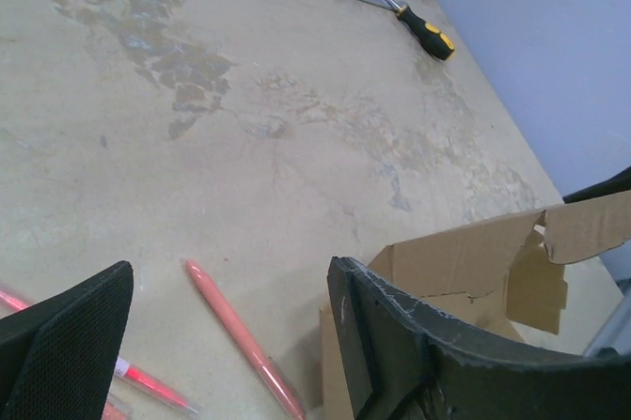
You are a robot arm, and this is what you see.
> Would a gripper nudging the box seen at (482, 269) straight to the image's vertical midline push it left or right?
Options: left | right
left
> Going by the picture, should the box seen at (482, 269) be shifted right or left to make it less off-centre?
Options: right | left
left
